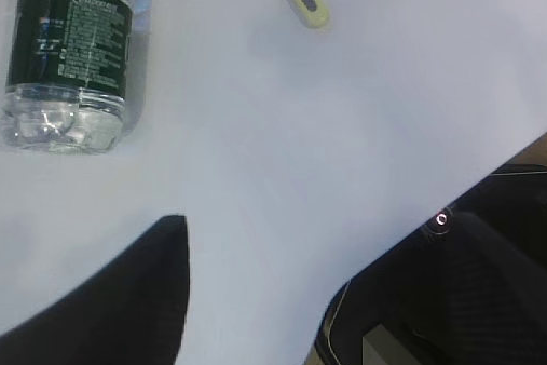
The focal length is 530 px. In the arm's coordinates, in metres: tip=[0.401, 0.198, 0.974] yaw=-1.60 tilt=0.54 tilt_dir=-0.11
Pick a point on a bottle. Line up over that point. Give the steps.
Bottle: pixel (64, 107)
Spot straight below the gripper: (296, 223)
Offset right in the image ≈ -0.121 m
Offset up in the image ≈ 0.057 m
Image right, in the arm's axes = (cos(yaw), sin(yaw)) = (cos(-1.60), sin(-1.60)) = (-0.029, -1.000)
Image up, in the arm's axes = (-sin(yaw), cos(yaw)) = (1.000, -0.029)
Move = offset right × image right + offset up × image up = -0.121 × (-0.029, -1.000) + 0.057 × (1.000, -0.029) = (0.061, 0.119) m
Goal = tip + move = (0.401, 0.198) + (0.061, 0.119) = (0.462, 0.317) m
Distance to move = √(0.061² + 0.119²) = 0.134 m
Already lined up (within 0.02 m)? 0.134 ≥ 0.02, so no
